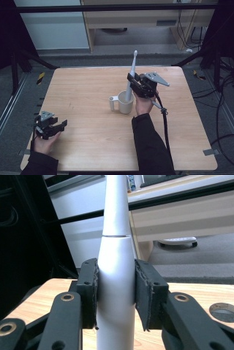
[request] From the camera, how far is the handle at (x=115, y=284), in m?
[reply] The handle at (x=115, y=284) is at a depth of 0.09 m.
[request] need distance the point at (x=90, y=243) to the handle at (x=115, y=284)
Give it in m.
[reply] The direct distance between the point at (x=90, y=243) and the handle at (x=115, y=284) works out to 1.54 m.
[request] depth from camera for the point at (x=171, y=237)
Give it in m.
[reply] The point at (x=171, y=237) is at a depth of 1.31 m.
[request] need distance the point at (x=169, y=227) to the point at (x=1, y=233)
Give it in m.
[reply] The point at (x=1, y=233) lies at a distance from the point at (x=169, y=227) of about 1.32 m.
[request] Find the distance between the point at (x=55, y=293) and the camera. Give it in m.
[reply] The picture puts the point at (x=55, y=293) at a depth of 0.51 m.
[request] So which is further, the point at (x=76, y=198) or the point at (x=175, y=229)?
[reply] Of the point at (x=76, y=198) and the point at (x=175, y=229), the camera is farther from the point at (x=76, y=198).
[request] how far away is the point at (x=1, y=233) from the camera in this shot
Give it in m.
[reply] In this image, the depth of the point at (x=1, y=233) is roughly 1.20 m.
